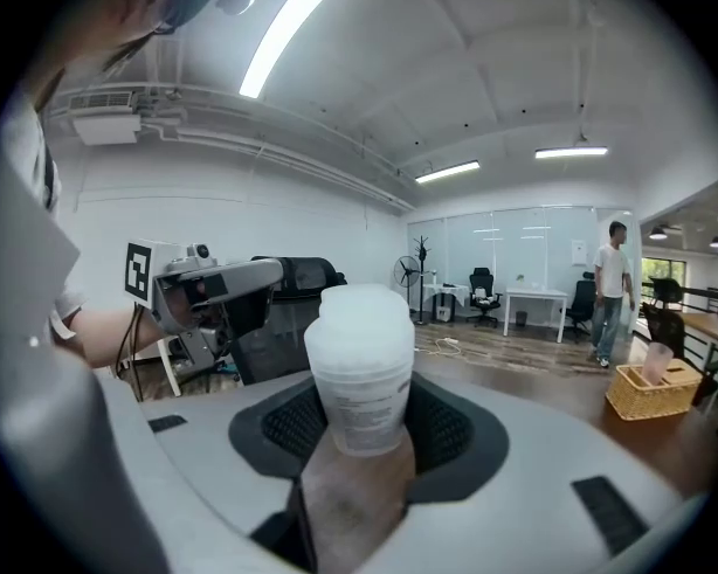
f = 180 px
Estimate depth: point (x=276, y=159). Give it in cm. 207.4 cm
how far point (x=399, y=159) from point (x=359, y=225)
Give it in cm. 172.3 cm
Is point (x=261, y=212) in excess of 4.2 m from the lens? no
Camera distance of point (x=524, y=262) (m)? 2.594 m
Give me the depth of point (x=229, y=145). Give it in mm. 1587 mm
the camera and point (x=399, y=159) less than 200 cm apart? no
